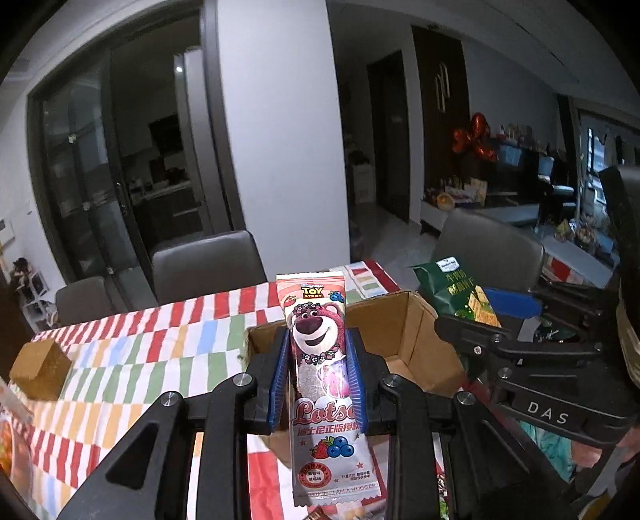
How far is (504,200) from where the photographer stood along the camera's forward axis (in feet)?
7.222

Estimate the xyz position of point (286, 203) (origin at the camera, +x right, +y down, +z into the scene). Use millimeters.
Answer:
(-167, -381, 1309)

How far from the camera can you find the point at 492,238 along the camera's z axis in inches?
22.79

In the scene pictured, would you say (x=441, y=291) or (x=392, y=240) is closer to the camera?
(x=441, y=291)

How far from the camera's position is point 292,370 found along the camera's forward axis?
11.0cm

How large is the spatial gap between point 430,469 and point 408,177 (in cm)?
293.4

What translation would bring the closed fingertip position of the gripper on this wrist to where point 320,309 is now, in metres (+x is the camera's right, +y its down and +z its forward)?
(0.002, -0.016, -0.007)

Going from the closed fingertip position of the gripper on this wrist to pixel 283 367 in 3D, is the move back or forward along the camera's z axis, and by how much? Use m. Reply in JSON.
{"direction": "back", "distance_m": 0.032}

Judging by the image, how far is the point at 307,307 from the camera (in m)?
0.123

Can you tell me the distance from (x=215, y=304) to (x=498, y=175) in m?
3.111

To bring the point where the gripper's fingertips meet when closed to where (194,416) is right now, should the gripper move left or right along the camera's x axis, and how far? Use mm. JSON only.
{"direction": "left", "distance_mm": 41}

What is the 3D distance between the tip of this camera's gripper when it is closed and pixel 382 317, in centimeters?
22.5

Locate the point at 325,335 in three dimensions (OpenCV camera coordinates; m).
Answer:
(0.004, 0.030, 0.115)

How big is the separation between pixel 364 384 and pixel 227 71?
1380 mm

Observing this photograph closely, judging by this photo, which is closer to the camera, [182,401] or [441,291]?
[182,401]

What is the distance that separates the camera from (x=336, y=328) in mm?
118

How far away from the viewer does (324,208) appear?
1378mm

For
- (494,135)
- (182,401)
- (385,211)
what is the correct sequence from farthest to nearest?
1. (385,211)
2. (494,135)
3. (182,401)

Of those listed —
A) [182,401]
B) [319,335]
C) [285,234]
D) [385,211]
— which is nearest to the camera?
[182,401]

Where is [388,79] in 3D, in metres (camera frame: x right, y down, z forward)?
(0.866, -2.340, 2.219)

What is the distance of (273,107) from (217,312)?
1036 mm

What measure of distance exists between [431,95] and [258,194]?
1.942 metres

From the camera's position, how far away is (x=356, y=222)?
291.2 cm

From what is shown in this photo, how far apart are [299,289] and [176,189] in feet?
11.088

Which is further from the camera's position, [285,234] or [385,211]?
[385,211]

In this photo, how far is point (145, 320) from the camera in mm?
549

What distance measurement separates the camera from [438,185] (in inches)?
86.31
